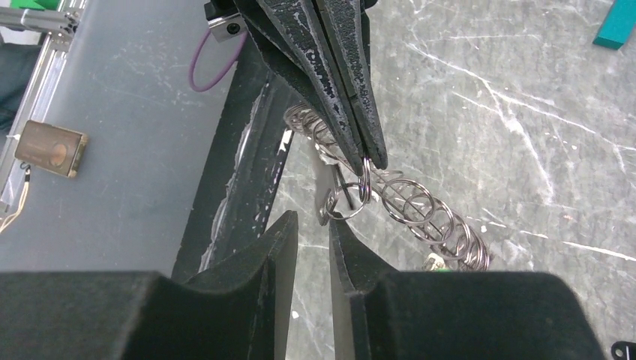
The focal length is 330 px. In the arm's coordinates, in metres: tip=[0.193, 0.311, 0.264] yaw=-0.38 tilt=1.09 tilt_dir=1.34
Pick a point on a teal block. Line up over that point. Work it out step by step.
Teal block: at (616, 26)
Going straight down, the gripper lands at: (381, 234)
Gap right in the picture ≈ 0.260 m
Gap up in the picture ≈ 0.216 m
Picture right, in the arm's axes = (cos(yaw), sin(yaw)) = (cos(-0.38), sin(-0.38)) = (0.929, -0.371)
Picture up, in the arm's axes = (-sin(yaw), cos(yaw)) = (0.371, 0.929)
Move = gap right × picture right + gap up × picture up = 0.260 × (0.929, -0.371) + 0.216 × (0.371, 0.929) = (0.322, 0.104) m
Goal = tip + move = (0.193, 0.311) + (0.322, 0.104) = (0.515, 0.415) m
Length of the move = √(0.322² + 0.104²) = 0.338 m
Lined up before the move (within 0.02 m)? 0.338 ≥ 0.02, so no
